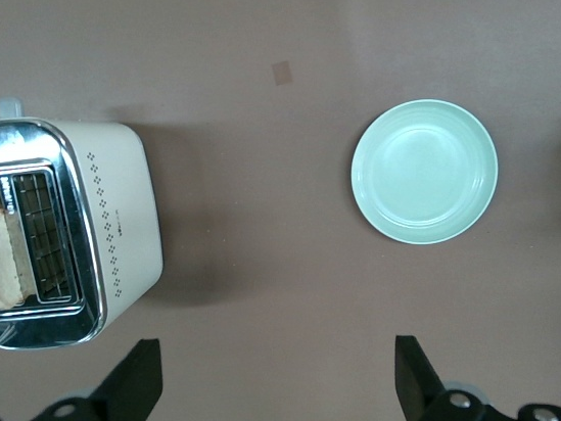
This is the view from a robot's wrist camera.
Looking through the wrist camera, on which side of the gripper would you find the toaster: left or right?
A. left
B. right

A.

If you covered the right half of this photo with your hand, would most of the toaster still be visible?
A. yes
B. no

A.

